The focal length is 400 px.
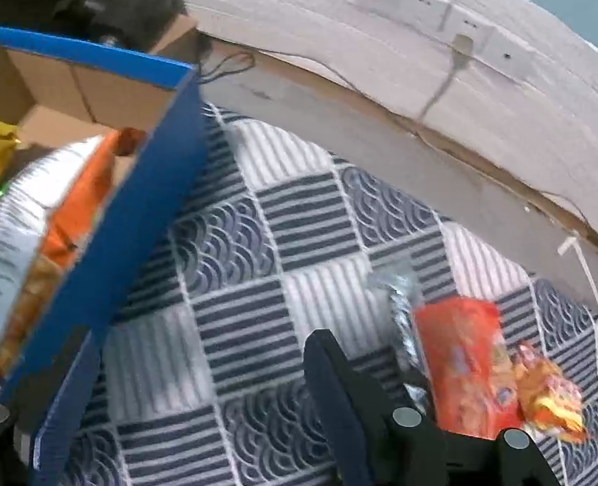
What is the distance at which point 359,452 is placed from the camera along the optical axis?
74mm

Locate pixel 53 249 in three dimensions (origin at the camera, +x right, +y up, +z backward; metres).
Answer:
(-0.130, -0.004, -0.187)

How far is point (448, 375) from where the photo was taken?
0.259 meters

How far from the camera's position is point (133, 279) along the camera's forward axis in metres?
0.274

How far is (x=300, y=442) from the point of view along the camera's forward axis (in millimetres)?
268

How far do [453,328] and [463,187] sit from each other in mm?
647

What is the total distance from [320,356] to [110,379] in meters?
0.211

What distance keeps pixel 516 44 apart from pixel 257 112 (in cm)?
55.5

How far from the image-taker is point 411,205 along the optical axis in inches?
13.13

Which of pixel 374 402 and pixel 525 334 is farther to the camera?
pixel 525 334

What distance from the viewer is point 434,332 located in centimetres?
26.5

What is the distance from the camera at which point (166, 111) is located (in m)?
0.219

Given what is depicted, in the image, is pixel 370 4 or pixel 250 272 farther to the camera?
pixel 370 4

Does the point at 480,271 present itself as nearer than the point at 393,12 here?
Yes

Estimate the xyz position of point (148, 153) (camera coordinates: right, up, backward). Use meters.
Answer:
(-0.084, 0.052, -0.215)

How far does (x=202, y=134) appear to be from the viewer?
29.4 cm

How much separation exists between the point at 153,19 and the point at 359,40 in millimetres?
426
